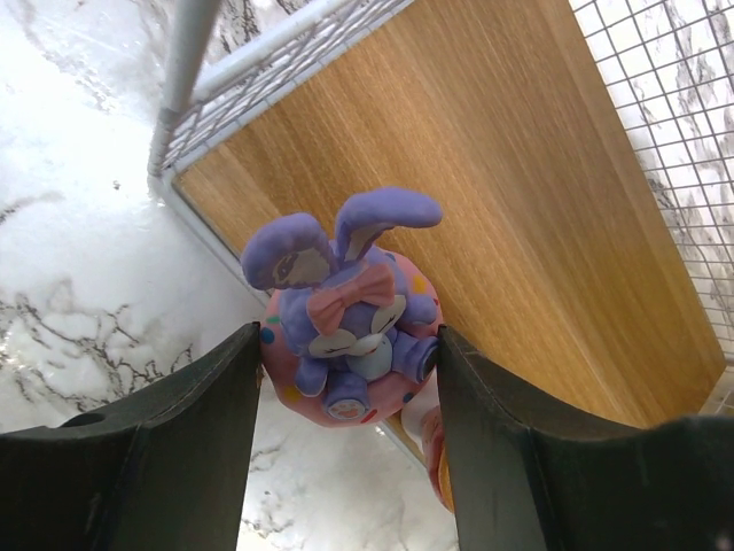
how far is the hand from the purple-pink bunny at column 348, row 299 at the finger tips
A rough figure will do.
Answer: 3cm.
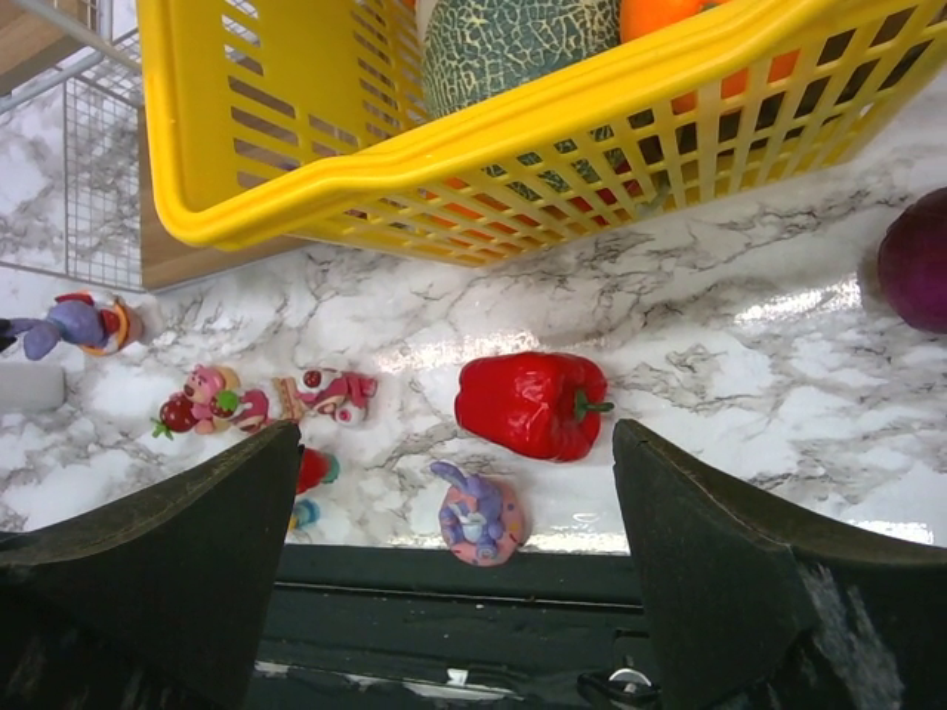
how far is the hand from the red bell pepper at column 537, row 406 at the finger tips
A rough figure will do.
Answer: 19cm.
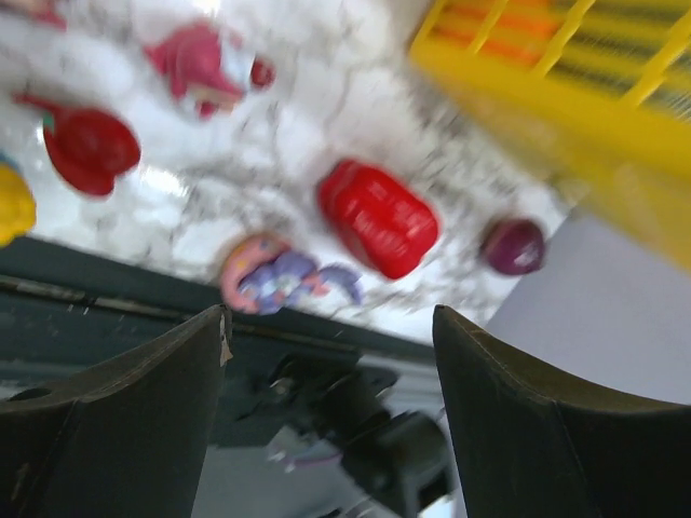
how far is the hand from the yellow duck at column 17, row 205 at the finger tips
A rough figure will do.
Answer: 13cm.
